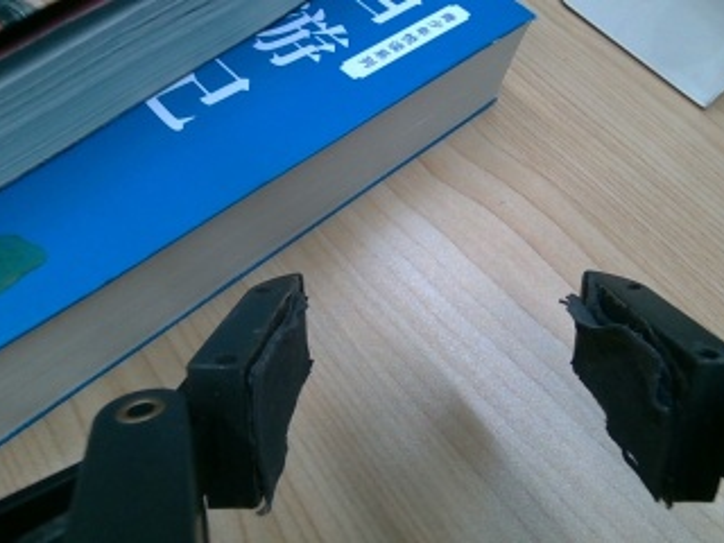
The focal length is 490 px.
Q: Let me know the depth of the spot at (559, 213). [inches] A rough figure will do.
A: The spot at (559, 213) sits about 6 inches away.
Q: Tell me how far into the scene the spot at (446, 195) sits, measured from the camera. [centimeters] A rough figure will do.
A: Depth: 16 centimeters.
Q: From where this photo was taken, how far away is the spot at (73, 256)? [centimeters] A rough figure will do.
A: Close to 10 centimeters.
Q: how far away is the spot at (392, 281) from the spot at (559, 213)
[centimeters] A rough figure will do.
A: Straight line: 6 centimeters.
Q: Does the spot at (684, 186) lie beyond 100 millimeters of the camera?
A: yes
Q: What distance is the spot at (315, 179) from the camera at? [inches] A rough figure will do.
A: Close to 5 inches.
